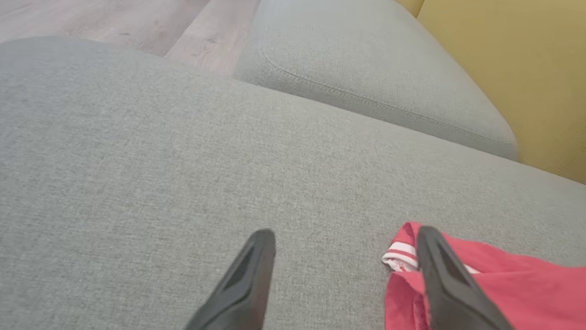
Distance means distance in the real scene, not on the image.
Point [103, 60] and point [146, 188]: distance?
8.0 in.

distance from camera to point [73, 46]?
15.7 in.

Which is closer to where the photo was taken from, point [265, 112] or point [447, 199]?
Point [447, 199].

